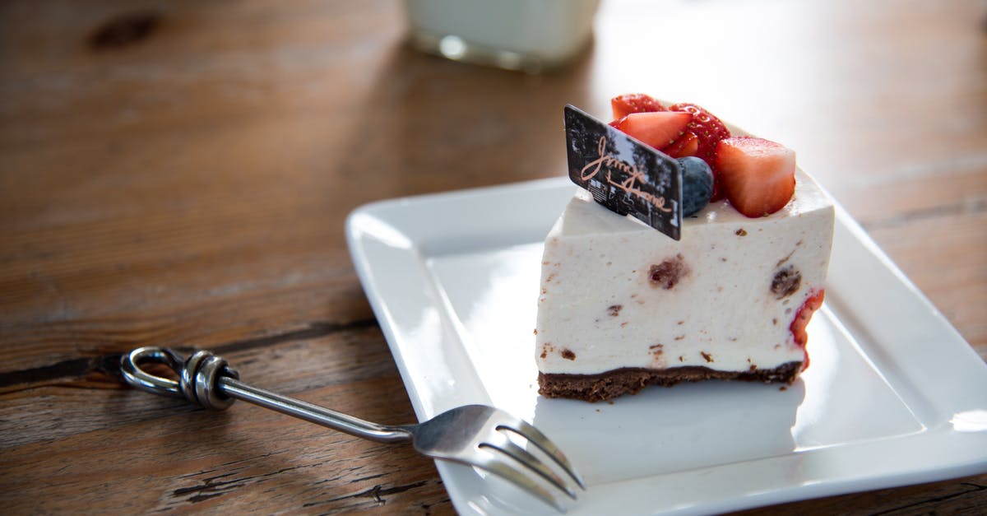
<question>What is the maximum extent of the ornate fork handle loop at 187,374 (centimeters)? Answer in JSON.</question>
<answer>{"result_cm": 3.4}</answer>
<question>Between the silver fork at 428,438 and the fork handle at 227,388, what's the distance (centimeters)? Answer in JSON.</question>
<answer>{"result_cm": 6.3}</answer>
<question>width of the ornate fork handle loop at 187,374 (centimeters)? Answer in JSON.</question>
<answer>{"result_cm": 1.4}</answer>
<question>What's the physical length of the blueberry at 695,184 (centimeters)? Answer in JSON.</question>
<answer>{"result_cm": 1.5}</answer>
